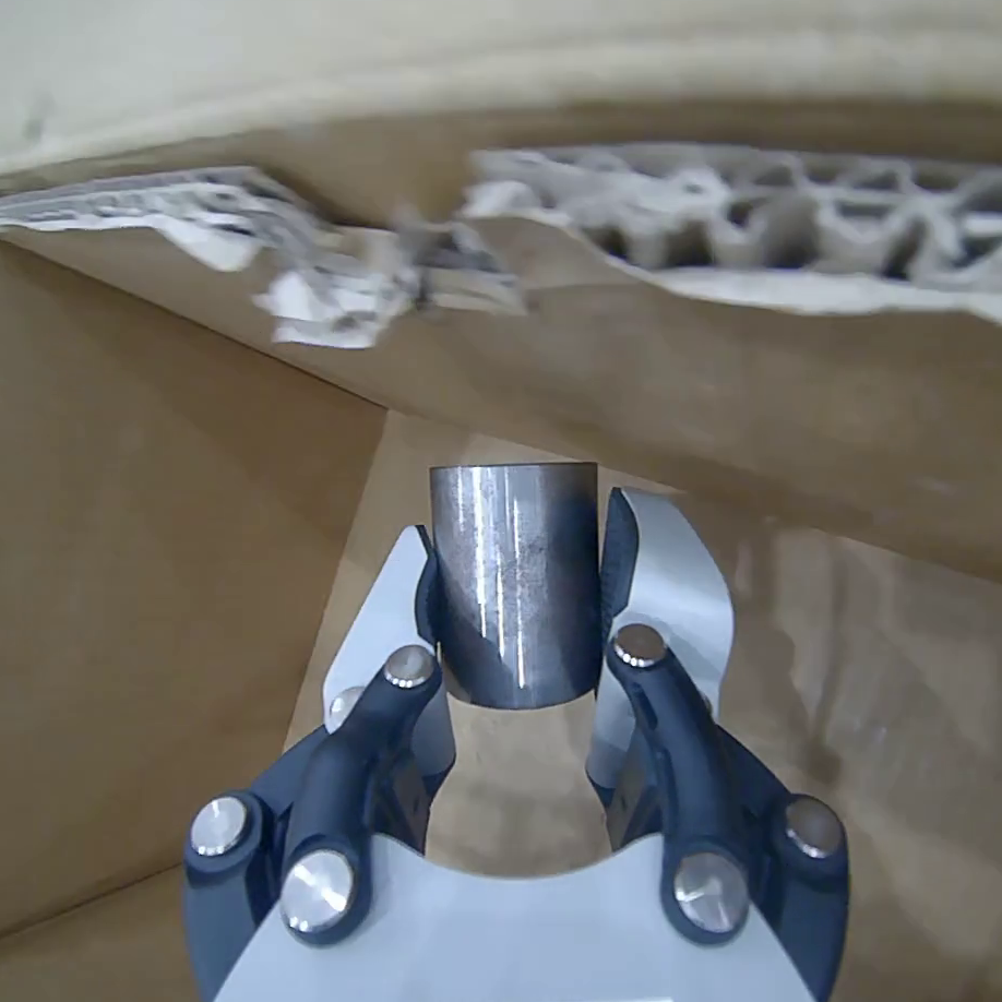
direction to move the box seen at x=160, y=397 to reach the short dark metal cylinder, left or right: right
Judged by distance to the camera, the short dark metal cylinder versus the box seen at x=160, y=397 is closer.
